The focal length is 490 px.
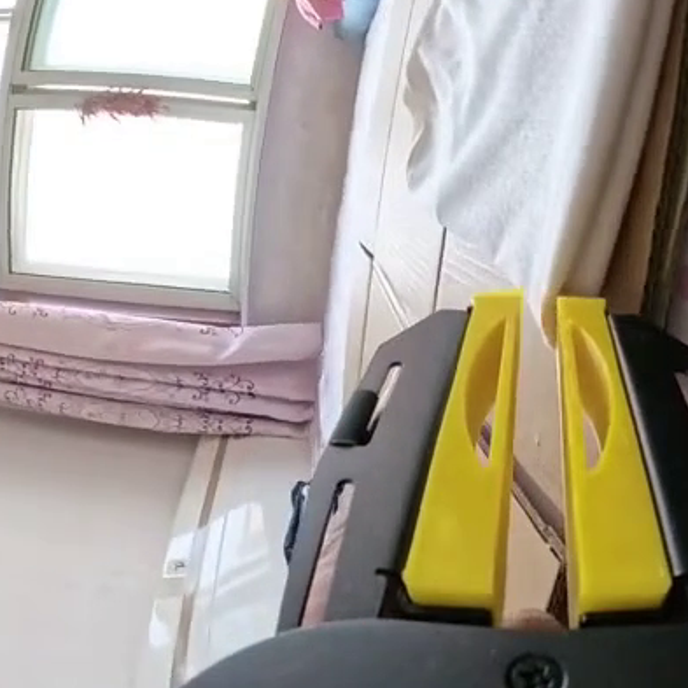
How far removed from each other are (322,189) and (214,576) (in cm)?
217.6

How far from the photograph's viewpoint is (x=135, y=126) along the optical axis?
3047 mm

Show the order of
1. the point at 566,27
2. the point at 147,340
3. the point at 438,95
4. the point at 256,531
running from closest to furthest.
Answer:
the point at 566,27, the point at 438,95, the point at 256,531, the point at 147,340

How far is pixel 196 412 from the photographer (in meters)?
3.131

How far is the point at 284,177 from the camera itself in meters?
2.964

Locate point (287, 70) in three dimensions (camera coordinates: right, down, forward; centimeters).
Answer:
(-43.0, -159.5, 275.8)

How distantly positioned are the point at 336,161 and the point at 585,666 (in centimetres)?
308.7

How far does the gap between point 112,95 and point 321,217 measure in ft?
5.434

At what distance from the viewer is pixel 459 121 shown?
475 mm

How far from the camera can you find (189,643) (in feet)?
6.172

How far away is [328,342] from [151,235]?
152.6 cm

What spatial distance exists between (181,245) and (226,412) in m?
1.111

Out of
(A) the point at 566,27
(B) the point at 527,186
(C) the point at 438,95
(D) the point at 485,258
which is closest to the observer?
(A) the point at 566,27

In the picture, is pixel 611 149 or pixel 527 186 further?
pixel 527 186

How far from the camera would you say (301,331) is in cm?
304.4

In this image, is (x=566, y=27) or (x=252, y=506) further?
(x=252, y=506)

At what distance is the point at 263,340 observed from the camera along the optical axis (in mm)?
3047

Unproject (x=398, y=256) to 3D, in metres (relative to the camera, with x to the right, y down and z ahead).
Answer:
(0.095, -0.158, 0.892)

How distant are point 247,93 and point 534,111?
309.7 centimetres

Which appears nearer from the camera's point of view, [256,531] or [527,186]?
[527,186]

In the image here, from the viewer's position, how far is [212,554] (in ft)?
7.646

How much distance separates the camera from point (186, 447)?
122.56 inches

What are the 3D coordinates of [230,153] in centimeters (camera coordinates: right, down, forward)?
(-78.8, -118.2, 309.9)
